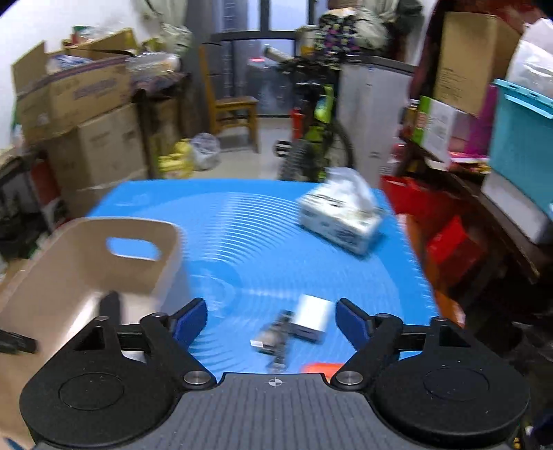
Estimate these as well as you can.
Input: The beige plastic bin at pixel 56,293 would end up on which side, left or right, if the picture were turned through 180°?
Output: right
Input: Would a sleeve tailored to the small box at pixel 310,321 be too loose on the white tissue pack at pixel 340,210?
Output: no
